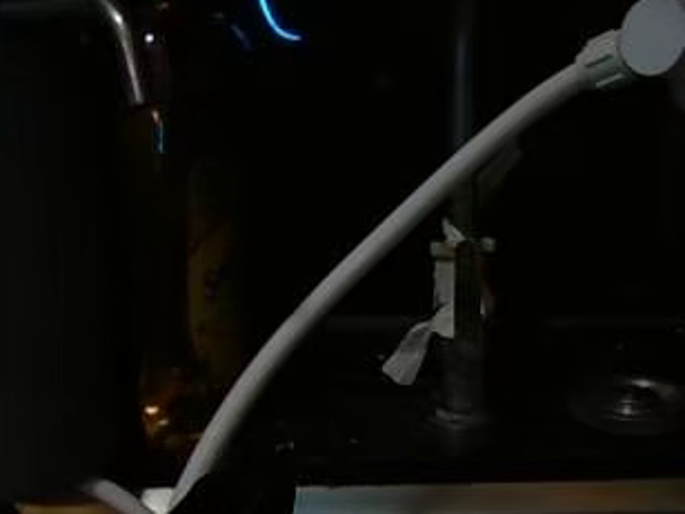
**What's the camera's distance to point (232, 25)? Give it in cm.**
About 53.2 cm.

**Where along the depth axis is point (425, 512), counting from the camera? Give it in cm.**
About 46.4 cm.

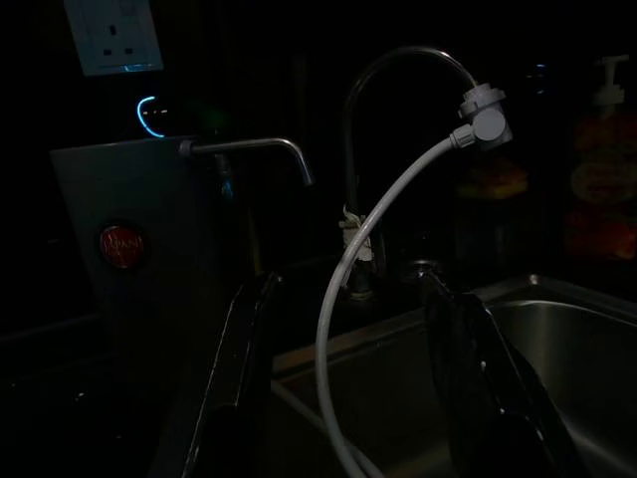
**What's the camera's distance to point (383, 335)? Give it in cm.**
About 49.2 cm.

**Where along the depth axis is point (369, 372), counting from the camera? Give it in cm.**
About 47.7 cm.

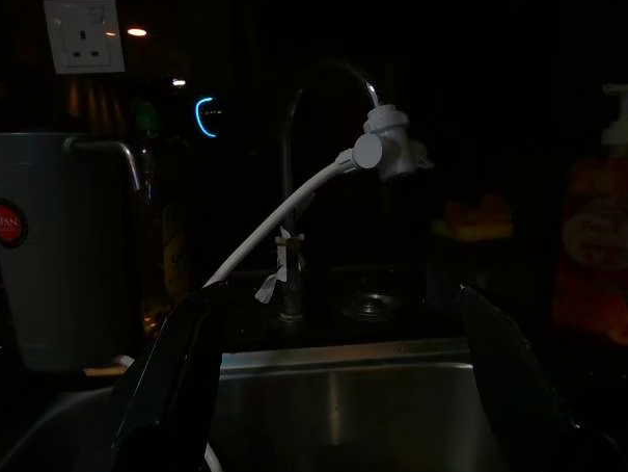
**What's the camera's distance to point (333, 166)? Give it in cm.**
About 36.6 cm.

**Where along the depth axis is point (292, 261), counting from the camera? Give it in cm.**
About 48.4 cm.

